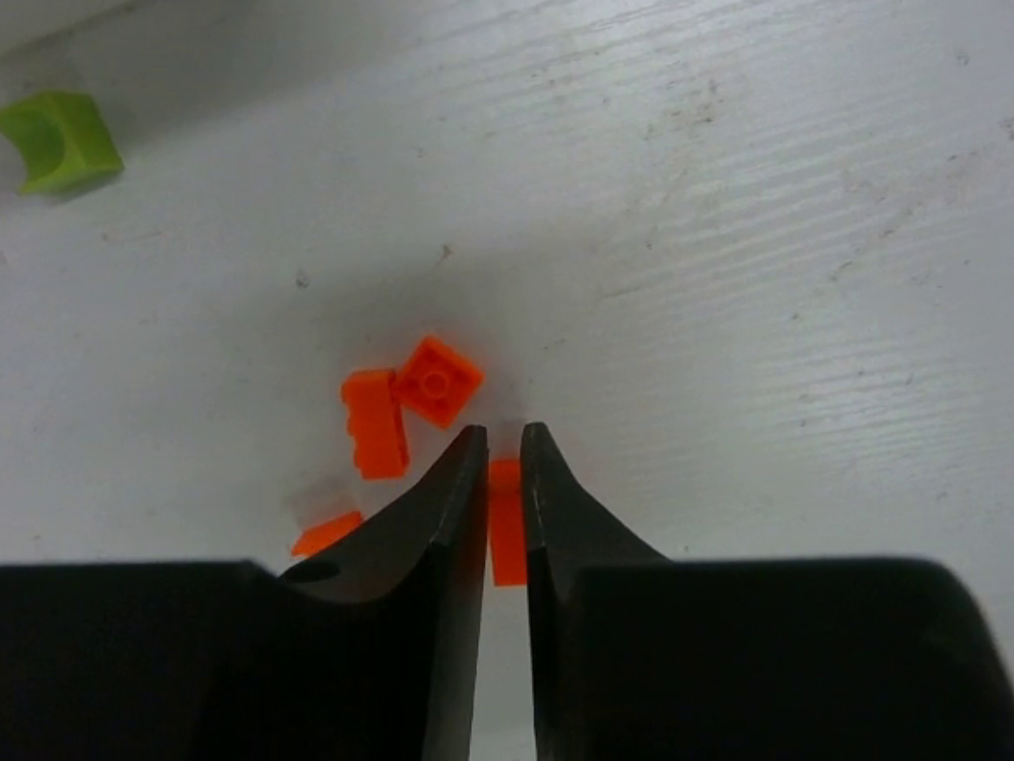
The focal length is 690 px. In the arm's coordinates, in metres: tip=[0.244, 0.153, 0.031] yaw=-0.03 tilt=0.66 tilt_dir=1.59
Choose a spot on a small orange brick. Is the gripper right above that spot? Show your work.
Small orange brick: at (507, 538)
Where the gripper would land: (509, 424)
Offset right in the image ≈ 0.000 m
Offset up in the image ≈ -0.022 m
Image right, in the arm's axes = (cos(yaw), sin(yaw)) = (cos(-0.03), sin(-0.03)) = (1.000, -0.030)
Image up, in the arm's axes = (-sin(yaw), cos(yaw)) = (0.030, 1.000)
Move = offset right × image right + offset up × image up = 0.000 × (1.000, -0.030) + (-0.022) × (0.030, 1.000) = (-0.001, -0.022) m
New position = tip + move = (0.244, 0.153) + (-0.001, -0.022) = (0.243, 0.131) m
Distance to move = √((-0.001)² + (-0.022)²) = 0.022 m
Lined up (within 0.02 m)? 0.022 ≥ 0.02, so no
